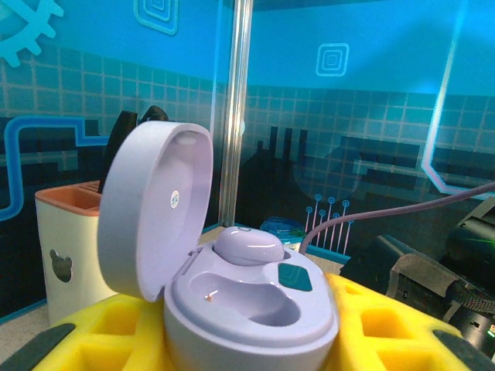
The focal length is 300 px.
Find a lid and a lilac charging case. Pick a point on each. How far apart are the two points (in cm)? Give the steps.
Lid: at (143, 177), depth ≈ 5.1 cm
Lilac charging case: at (265, 317), depth ≈ 6.6 cm
Difference in the image plane ≈ 3.7 cm
Depth difference = 6.6 − 5.1 = 1.5 cm
Distance = √(difference in the image plane² + depth difference²) = √(3.7² + 1.5²) = 4.0 cm
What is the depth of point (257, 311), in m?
0.067
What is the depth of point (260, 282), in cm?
7.0
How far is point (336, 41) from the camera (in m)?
0.719
